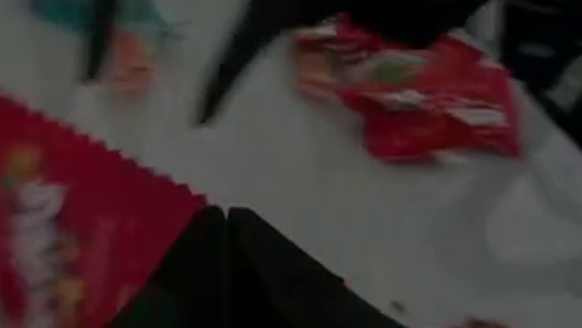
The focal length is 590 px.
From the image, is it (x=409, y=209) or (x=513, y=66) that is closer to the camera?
(x=409, y=209)

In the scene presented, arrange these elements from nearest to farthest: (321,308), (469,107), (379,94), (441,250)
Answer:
(321,308), (441,250), (379,94), (469,107)

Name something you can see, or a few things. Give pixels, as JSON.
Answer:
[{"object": "packet", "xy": [53, 235]}]

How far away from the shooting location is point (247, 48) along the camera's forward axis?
0.163 m

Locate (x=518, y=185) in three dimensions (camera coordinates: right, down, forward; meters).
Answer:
(0.141, 0.013, 0.409)

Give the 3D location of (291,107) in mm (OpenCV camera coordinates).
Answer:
(-1, -36, 376)

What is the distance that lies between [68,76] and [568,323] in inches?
11.18

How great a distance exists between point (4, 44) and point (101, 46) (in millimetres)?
193

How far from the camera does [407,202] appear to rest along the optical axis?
1.139 ft

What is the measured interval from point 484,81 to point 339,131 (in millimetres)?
131

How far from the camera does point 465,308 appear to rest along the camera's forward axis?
0.301 meters

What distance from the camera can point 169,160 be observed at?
292 mm

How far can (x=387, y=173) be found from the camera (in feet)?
1.188

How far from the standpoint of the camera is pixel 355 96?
0.377 m

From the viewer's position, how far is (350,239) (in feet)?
0.999

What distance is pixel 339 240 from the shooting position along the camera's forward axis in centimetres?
30.0

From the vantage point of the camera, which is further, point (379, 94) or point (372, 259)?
point (379, 94)

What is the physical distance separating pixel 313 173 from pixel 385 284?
74 millimetres
